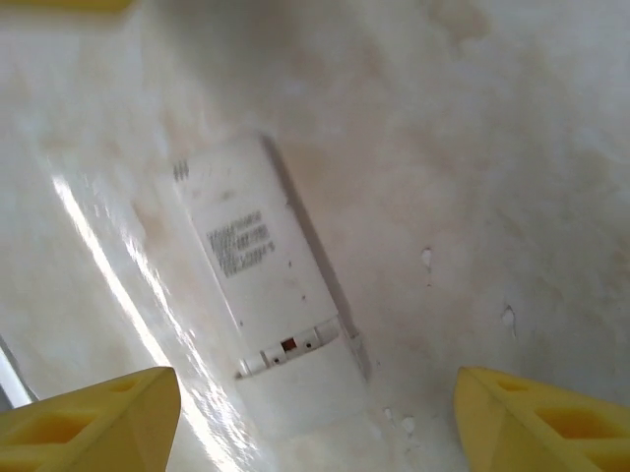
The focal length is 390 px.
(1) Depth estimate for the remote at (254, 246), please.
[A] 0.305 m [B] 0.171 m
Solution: [B]
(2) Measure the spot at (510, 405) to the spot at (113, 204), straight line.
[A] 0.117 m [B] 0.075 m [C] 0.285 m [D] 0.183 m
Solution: [D]
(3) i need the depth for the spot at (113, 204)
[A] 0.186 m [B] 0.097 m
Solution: [A]
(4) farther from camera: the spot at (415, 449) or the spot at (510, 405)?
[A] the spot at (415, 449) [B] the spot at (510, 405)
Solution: [A]
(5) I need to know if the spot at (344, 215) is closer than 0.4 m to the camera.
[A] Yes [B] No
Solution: [A]
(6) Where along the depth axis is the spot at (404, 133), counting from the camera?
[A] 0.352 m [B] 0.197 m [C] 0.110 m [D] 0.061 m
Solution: [B]
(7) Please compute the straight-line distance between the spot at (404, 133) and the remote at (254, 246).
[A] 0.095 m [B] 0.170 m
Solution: [A]
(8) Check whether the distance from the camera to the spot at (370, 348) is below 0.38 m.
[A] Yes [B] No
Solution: [A]
